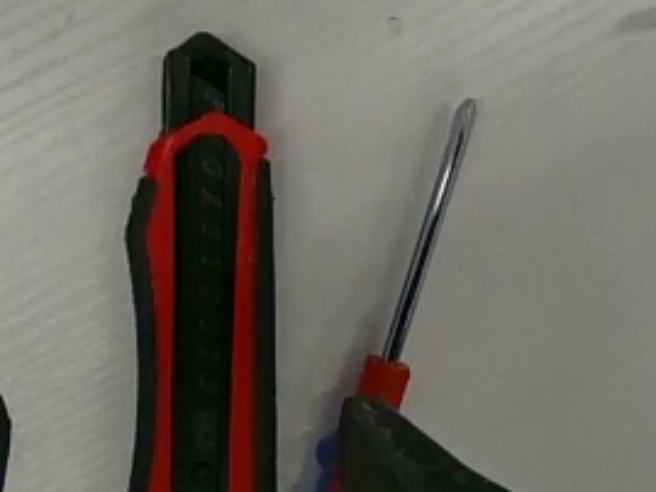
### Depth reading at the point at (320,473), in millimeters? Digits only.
226

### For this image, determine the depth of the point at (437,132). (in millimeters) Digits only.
221

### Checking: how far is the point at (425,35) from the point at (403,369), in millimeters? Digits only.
74

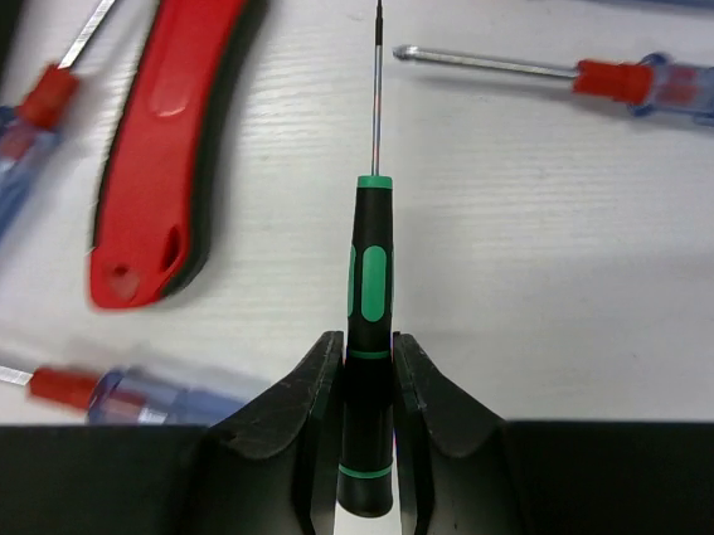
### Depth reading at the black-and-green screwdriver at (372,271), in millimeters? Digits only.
134

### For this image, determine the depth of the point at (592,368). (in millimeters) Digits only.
187

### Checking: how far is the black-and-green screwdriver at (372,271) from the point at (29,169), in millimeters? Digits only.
134

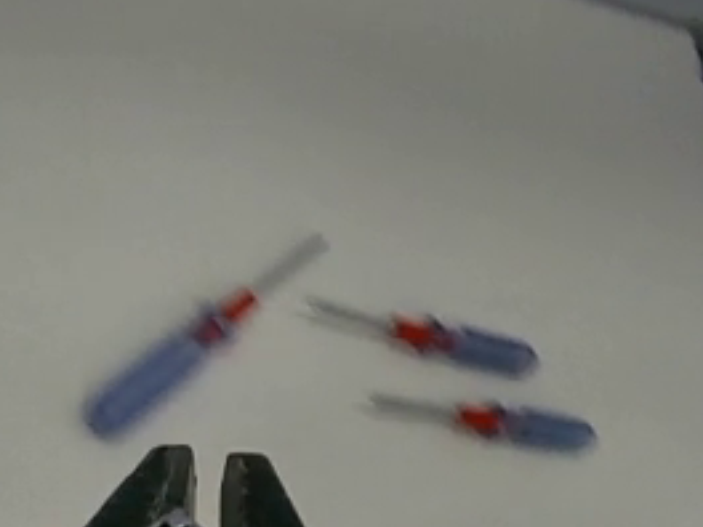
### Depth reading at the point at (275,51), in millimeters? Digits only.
574

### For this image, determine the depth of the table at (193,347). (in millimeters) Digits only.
473

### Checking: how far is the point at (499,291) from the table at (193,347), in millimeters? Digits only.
220

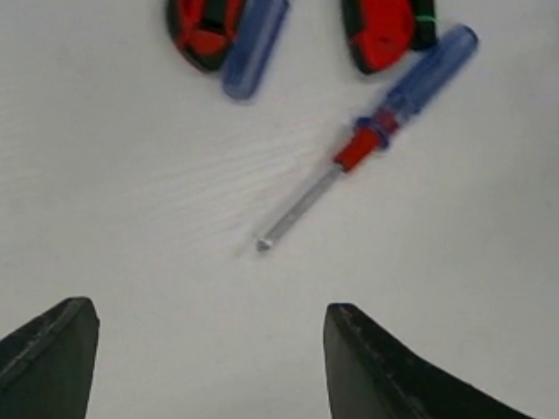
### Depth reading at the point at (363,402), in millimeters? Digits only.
110

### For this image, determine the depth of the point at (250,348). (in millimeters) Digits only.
356

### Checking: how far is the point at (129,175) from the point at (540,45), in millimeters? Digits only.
274

